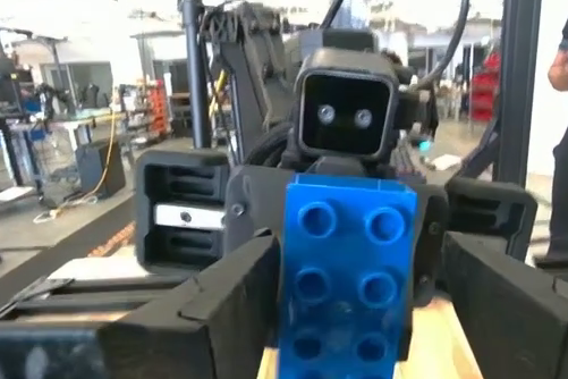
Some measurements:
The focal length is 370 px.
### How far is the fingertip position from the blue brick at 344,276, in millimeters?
About 19 millimeters.

